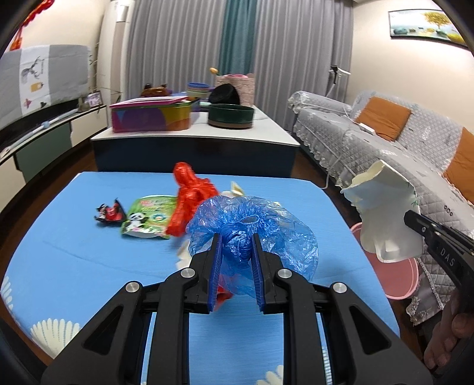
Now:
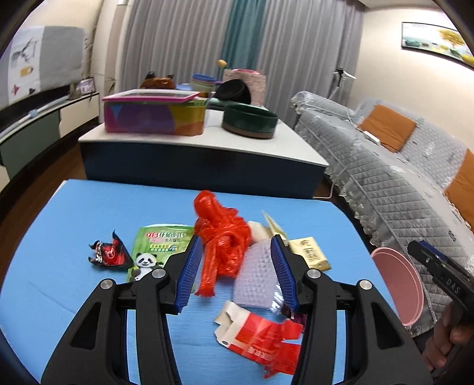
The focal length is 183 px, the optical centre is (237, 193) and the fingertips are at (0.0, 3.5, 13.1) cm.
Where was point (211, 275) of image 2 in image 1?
[177, 217]
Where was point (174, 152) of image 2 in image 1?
[166, 142]
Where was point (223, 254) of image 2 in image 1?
[189, 204]
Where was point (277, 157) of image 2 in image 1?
[250, 141]
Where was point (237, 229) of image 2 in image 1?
[203, 187]
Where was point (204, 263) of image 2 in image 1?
[174, 210]
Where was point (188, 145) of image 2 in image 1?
[176, 136]
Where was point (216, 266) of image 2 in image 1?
[182, 212]
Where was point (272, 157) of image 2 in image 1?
[245, 141]
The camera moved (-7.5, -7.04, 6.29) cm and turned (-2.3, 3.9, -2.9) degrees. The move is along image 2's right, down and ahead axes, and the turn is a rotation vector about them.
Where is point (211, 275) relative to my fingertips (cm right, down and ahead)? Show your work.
Same point in image 1: (177, 217)
Lens distortion: too large to triangulate
Depth by eye ≈ 18.7 cm
Right of the camera ≈ -2.9 cm
Down from the camera ≈ 9.1 cm
Offset = (right, down, depth) − fingertips = (-2.9, 9.1, 18.7) − (0.0, 3.5, 13.1) = (-2.9, 5.6, 5.6) cm
Is that point where the fingertips would close? no
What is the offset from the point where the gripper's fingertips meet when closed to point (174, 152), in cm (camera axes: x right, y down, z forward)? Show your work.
Same point in image 1: (166, 142)
Lens distortion: too large to triangulate
Depth by eye ≈ 33.6 cm
Right of the camera ≈ -12.2 cm
Down from the camera ≈ -7.9 cm
Offset = (right, down, depth) − fingertips = (-12.2, -7.9, 33.6) − (0.0, 3.5, 13.1) = (-12.2, -11.4, 20.5) cm
Is that point where the fingertips would close? no
